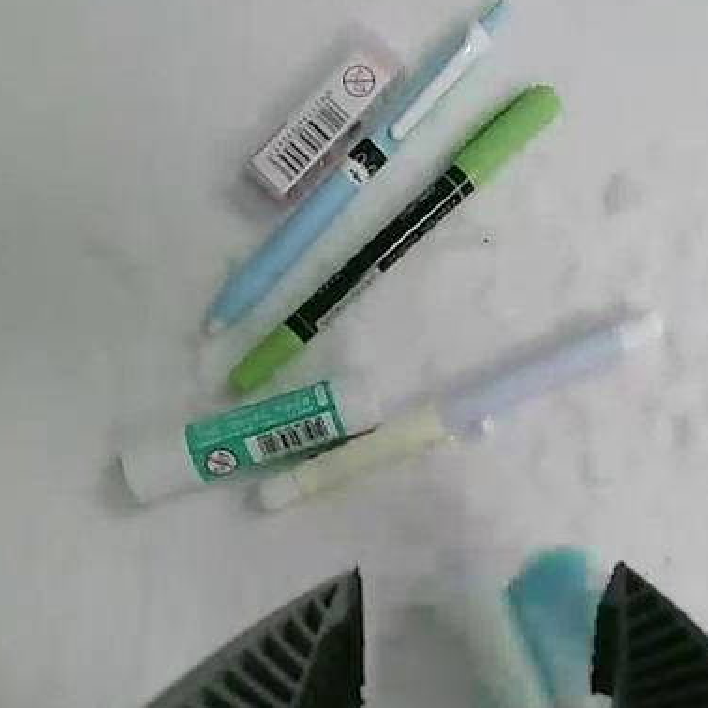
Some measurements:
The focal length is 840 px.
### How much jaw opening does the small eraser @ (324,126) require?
2 cm

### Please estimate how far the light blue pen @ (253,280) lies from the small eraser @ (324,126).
5 cm

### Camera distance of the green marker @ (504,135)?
27 cm

